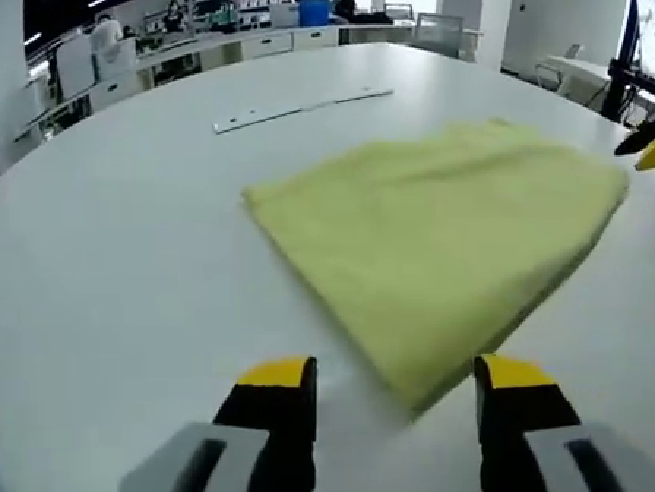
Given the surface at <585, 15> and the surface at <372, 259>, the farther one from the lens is the surface at <585, 15>.
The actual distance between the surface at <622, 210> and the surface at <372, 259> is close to 27 cm.
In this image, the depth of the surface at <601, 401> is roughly 10 cm.
